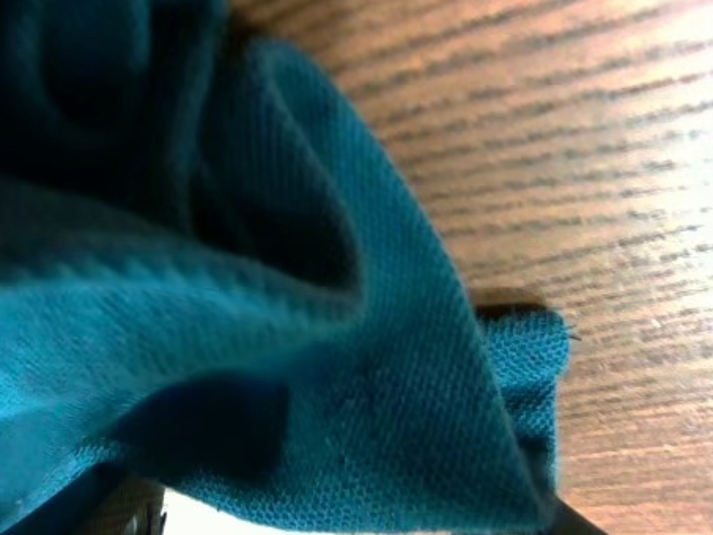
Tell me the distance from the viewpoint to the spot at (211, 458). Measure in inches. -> approximately 2.8 in
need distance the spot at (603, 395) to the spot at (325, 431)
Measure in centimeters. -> approximately 4.8 cm
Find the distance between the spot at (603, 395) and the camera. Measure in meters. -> approximately 0.087 m
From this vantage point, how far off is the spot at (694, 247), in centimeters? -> approximately 7.2 cm
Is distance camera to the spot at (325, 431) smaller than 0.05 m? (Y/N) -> N
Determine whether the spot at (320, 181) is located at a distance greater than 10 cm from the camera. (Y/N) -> N
